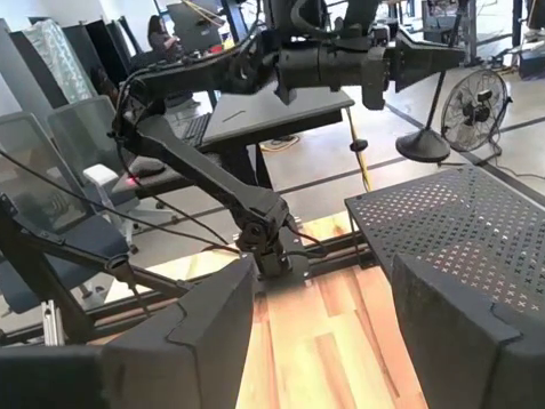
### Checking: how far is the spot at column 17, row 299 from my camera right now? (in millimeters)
Around 1484 mm.

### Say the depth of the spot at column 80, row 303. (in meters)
Around 0.685 m.

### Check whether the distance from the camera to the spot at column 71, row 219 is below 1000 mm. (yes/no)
No.

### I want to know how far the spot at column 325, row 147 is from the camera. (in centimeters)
Around 348.9 cm.

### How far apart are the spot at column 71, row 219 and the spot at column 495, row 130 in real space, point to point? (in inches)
Around 109.6 in.

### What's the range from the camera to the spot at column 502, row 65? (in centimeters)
Around 393.0 cm.

